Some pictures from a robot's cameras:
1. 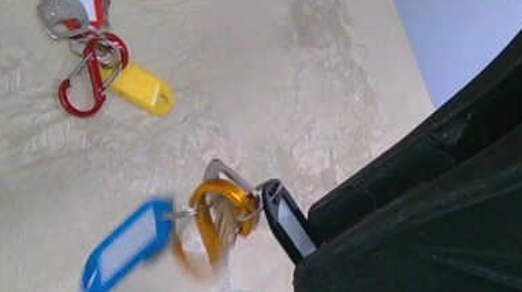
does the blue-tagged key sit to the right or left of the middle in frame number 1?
left

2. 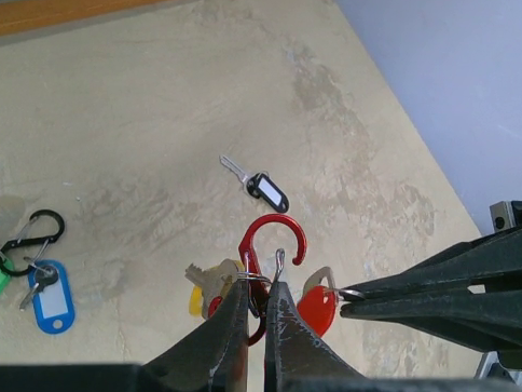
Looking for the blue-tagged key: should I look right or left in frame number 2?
left

